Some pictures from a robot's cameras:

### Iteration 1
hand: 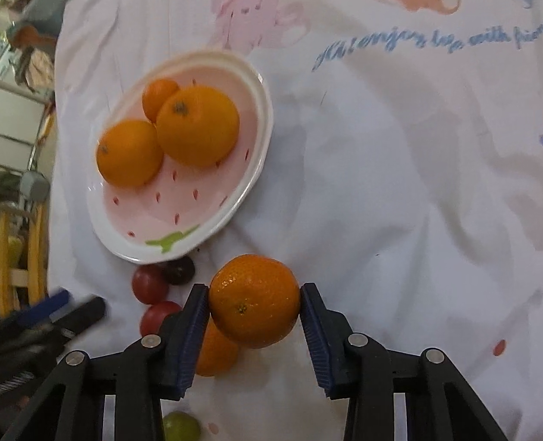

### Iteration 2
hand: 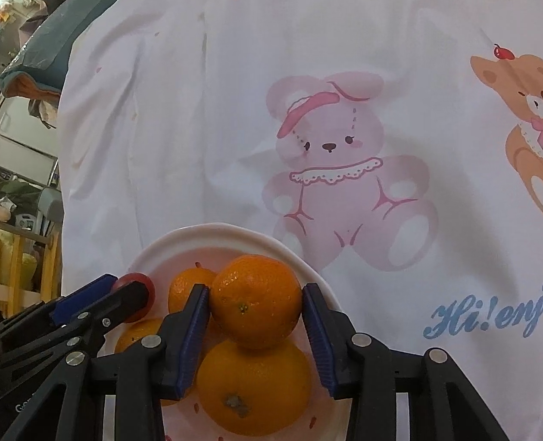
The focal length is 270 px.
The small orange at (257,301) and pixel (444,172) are 12 centimeters apart.
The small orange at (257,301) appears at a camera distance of 10 centimeters.
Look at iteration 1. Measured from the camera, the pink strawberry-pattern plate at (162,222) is 21 centimeters away.
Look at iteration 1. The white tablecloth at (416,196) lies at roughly 14 centimeters from the camera.
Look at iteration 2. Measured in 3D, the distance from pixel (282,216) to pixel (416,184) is 8 centimeters.
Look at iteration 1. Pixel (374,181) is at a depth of 15 centimeters.
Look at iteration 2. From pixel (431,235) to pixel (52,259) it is 152 centimeters.
